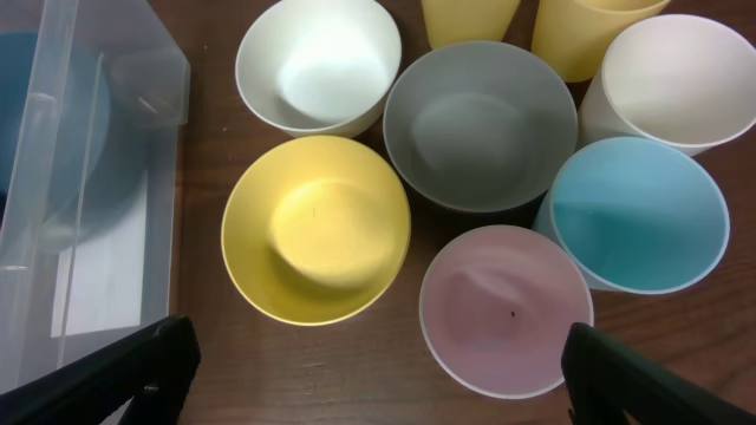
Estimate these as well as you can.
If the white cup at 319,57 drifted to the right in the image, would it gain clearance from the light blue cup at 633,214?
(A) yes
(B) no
B
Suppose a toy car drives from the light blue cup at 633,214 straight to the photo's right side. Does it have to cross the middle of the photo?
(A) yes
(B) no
B
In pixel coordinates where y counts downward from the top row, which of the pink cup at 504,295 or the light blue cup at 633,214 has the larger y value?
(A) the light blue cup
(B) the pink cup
B
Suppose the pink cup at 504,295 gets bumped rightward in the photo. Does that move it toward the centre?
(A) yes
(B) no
B
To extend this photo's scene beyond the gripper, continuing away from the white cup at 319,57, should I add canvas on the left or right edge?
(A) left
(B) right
B
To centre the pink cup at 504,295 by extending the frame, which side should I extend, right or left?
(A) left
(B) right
B
